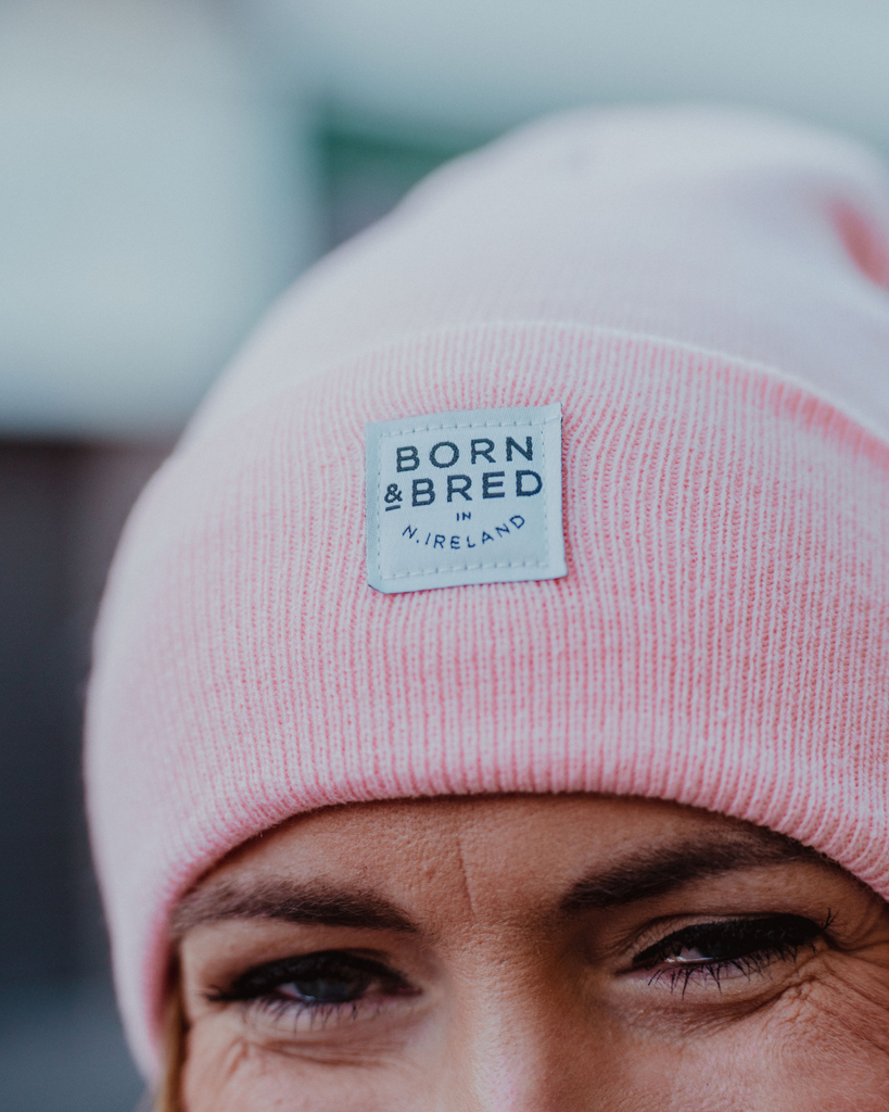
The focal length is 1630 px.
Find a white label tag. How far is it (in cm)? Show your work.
Pixel: (465, 498)
Endpoints: (369, 529), (560, 467)
Size in pixels = √((560 − 369)² + (529 − 467)²) = 201 px
Physical size ≈ 3.6 cm
Distance from the camera = focal length × physical size / size in pixels = 1630 × 3.6 / 201 = 29.2 cm
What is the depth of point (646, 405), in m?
0.301
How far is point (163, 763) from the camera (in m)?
0.317
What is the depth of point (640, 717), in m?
0.282
